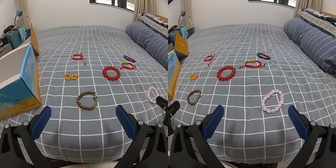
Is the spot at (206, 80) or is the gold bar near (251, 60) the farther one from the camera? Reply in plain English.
The gold bar near (251, 60), it's more distant.
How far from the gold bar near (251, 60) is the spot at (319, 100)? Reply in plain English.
Roughly 31.9 centimetres in a straight line.
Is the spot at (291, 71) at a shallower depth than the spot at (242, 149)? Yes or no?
No.
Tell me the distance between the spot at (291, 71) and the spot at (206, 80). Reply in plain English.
Roughly 33.9 centimetres in a straight line.
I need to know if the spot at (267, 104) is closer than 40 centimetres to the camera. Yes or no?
Yes.
